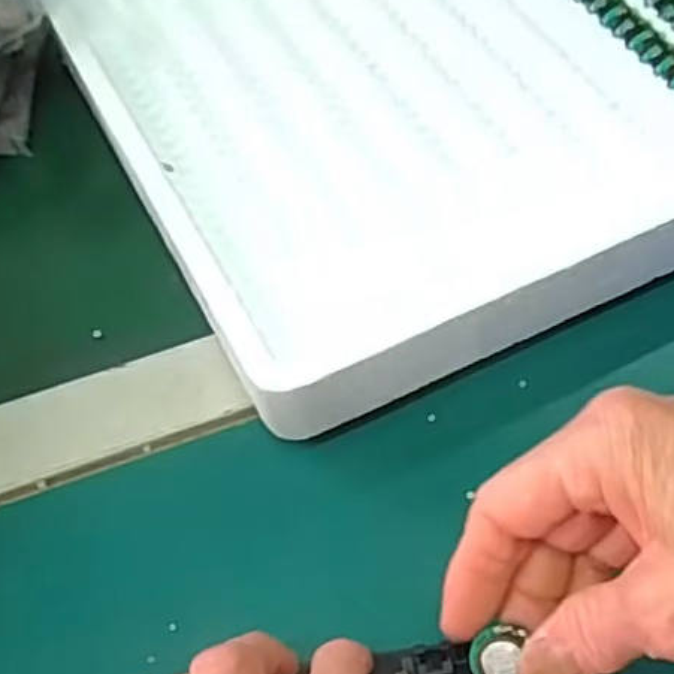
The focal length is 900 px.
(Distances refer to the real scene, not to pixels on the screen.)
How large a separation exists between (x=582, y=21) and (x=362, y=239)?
0.150 m

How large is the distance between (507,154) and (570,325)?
3.58 inches

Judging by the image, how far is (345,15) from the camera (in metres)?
0.466

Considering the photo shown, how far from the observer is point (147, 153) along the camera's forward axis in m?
0.391

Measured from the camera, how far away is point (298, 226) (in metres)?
0.390

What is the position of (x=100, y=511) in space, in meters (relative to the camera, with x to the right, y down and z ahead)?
(-0.084, 0.064, 0.327)

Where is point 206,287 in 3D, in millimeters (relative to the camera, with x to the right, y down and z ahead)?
(-45, -15, 339)

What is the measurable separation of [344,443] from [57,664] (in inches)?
4.90

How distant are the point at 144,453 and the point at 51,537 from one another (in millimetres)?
45

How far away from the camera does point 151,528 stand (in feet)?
1.051

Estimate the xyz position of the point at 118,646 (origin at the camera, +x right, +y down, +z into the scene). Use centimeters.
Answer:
(-7.3, 10.4, 29.4)

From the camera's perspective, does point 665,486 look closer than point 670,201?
Yes

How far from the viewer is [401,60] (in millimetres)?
442

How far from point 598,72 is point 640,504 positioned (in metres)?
0.265

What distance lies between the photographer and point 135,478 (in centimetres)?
33.6

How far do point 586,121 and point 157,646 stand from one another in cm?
27.6

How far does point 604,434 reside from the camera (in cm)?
20.7

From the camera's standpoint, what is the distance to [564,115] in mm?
405

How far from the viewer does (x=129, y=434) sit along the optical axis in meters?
0.346
